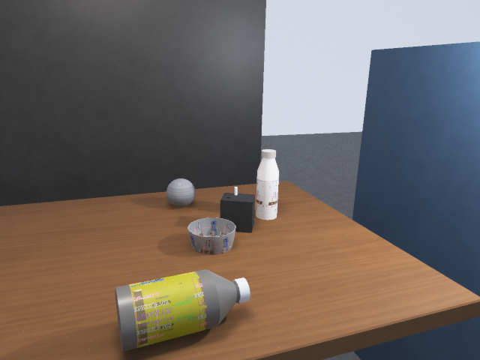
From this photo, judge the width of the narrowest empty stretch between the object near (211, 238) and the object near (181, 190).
142 mm

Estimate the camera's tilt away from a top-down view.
74 deg

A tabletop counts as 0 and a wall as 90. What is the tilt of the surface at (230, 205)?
89 deg

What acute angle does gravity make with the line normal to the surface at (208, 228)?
80 deg

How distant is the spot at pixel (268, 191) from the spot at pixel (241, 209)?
89 mm

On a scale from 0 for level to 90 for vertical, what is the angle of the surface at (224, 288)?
50 deg

